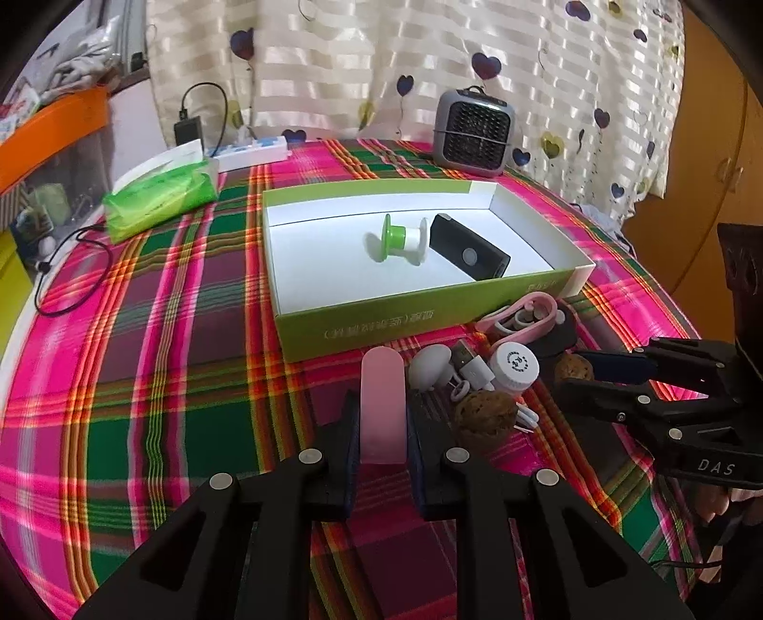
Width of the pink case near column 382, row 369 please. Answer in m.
That'd be about 0.017 metres.
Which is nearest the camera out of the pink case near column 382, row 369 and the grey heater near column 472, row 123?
The pink case is nearer.
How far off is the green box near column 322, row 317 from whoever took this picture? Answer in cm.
I'd say 13.1 centimetres.
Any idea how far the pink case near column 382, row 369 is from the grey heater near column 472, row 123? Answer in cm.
Best guess: 40.5 centimetres.
